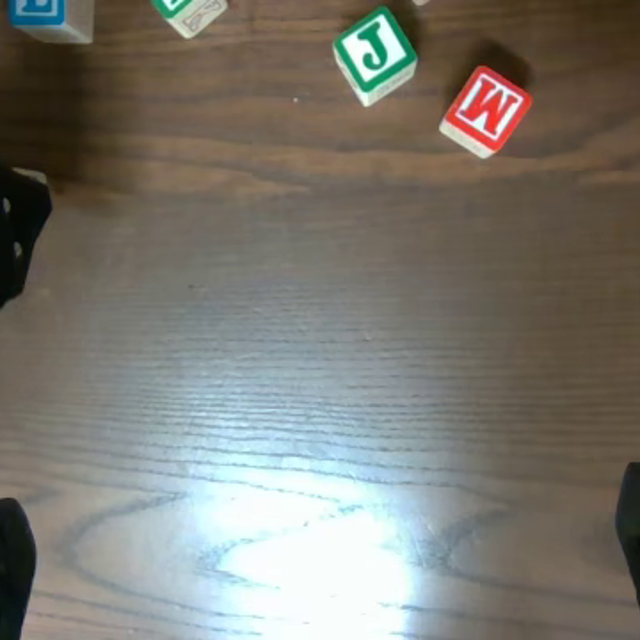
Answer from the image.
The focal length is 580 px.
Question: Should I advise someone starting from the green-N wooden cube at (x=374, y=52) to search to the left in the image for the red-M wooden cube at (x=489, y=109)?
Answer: no

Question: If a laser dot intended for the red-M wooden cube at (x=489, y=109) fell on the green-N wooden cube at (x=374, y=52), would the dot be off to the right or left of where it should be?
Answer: left

